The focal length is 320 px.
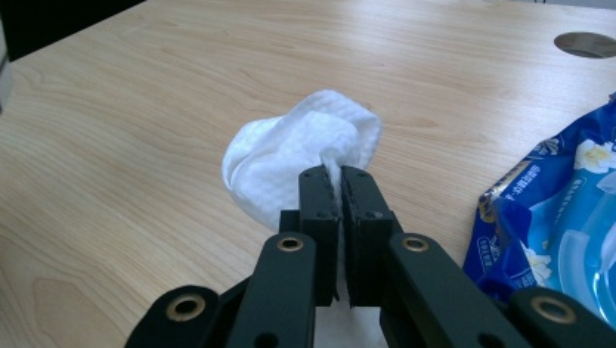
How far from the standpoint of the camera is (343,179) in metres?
0.10

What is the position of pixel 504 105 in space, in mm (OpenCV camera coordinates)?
(147, -51, 240)

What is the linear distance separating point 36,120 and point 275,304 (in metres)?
0.35

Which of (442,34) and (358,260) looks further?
(442,34)

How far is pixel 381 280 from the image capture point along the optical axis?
7.8 cm

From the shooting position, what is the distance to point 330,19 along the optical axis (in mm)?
371

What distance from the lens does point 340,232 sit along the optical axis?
0.09m

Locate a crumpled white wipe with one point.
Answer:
(290, 155)

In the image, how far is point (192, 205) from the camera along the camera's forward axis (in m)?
0.20

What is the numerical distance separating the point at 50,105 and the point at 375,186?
0.35 m

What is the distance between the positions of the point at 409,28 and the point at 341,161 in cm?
28.7

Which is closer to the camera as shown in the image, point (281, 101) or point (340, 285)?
point (340, 285)

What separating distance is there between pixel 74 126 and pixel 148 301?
0.20m

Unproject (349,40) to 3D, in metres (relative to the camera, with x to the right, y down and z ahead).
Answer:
(0.043, -0.139, 0.333)

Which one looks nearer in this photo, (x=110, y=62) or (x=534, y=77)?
(x=534, y=77)

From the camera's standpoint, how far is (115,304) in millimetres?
164

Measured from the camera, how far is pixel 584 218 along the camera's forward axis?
0.14 metres

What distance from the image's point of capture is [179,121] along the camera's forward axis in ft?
0.87
